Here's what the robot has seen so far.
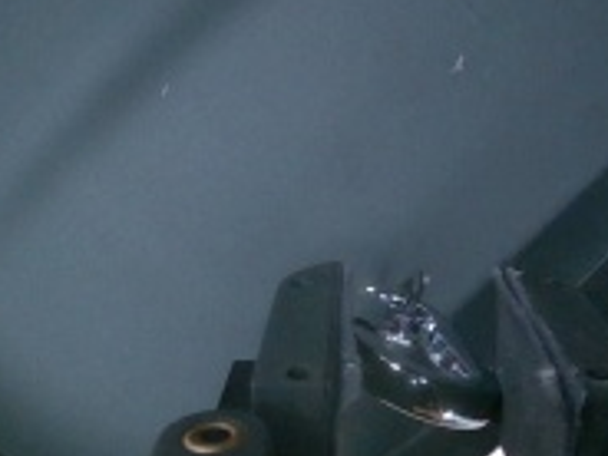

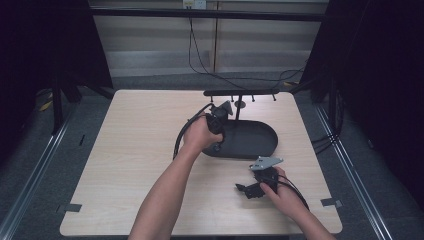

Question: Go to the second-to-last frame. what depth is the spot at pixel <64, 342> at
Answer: About 15.9 cm from the camera.

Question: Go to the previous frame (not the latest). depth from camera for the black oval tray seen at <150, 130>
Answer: I'd estimate 16.1 cm.

